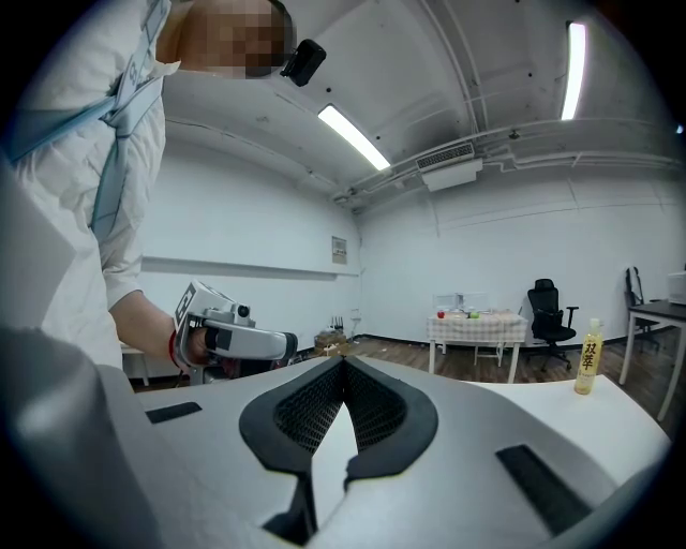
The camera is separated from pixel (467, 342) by 2.30 m.
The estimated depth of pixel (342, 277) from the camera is 3.45 m.
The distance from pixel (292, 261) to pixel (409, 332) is 2.62 m.
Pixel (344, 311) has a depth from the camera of 3.42 m.
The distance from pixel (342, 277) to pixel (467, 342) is 2.72 m.
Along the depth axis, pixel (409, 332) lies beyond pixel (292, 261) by 0.47 m.
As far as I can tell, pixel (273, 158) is 2.11 m from the camera.
